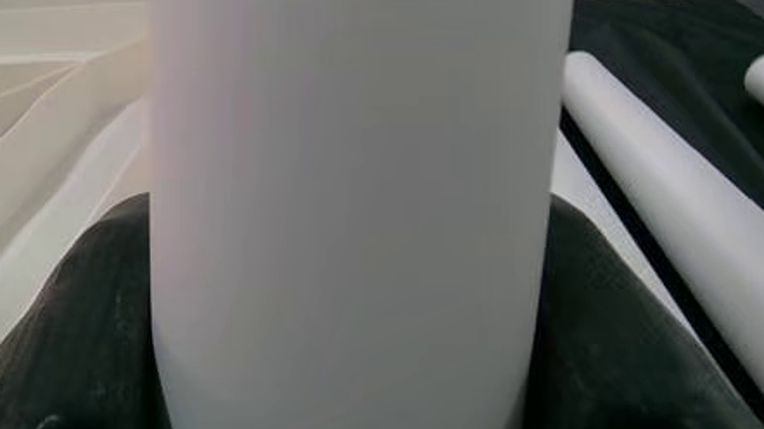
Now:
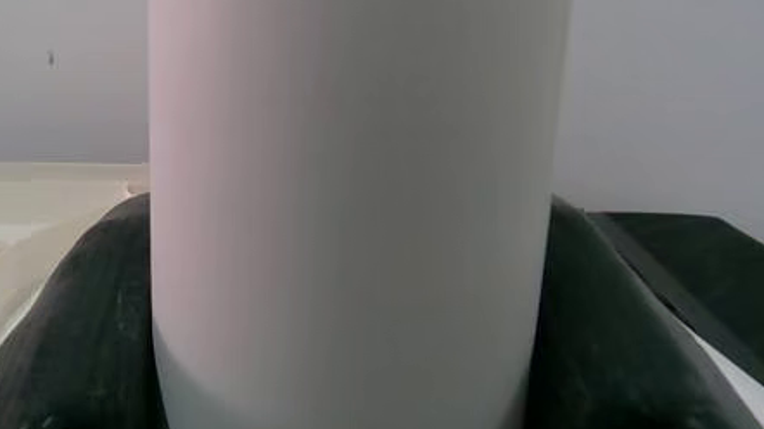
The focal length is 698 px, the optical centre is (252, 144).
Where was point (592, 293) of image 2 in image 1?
on the gripper
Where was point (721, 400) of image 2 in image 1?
on the gripper
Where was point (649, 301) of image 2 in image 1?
on the gripper
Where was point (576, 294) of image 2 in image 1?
on the gripper
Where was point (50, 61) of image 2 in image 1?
out of view
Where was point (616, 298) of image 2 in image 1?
on the gripper
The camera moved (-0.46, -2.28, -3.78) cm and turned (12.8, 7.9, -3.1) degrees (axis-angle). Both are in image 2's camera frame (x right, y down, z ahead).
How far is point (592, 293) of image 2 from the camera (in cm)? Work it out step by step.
Match in image 1: it moves with the camera, so can't triangulate
Depth by eye: about 6.3 cm
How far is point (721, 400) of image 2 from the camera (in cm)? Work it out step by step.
Match in image 1: it moves with the camera, so can't triangulate
Depth by eye: about 5.7 cm
